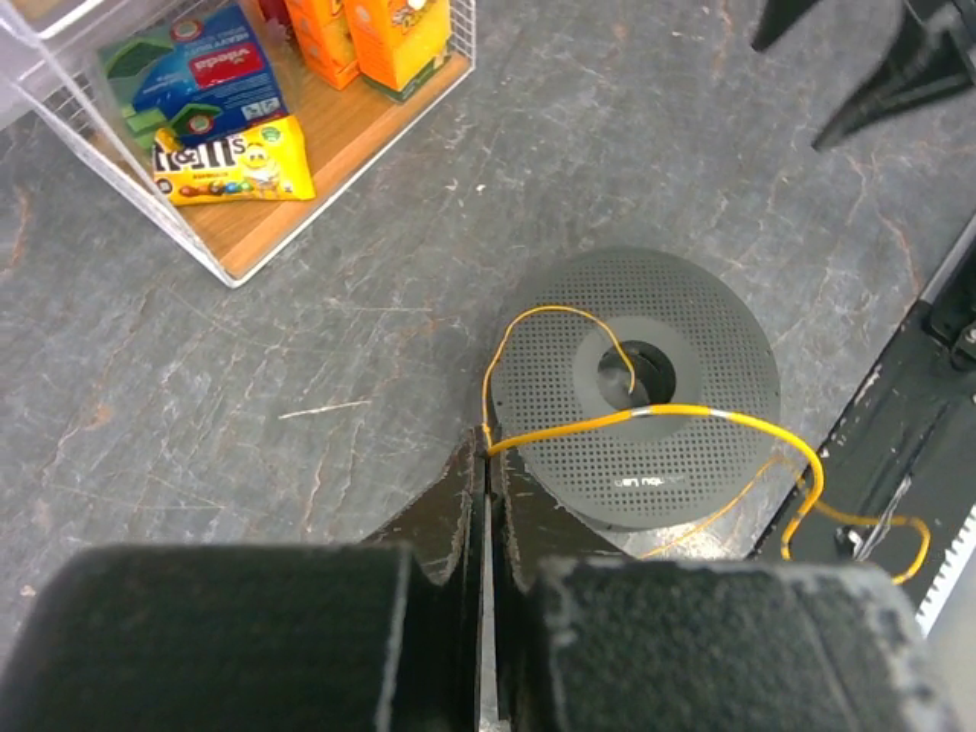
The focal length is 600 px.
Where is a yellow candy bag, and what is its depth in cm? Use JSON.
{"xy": [260, 163], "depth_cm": 47.3}
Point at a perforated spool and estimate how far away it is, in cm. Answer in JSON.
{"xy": [659, 471], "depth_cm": 38.6}
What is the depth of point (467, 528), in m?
0.09
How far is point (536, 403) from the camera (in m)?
0.40
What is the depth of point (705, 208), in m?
0.53
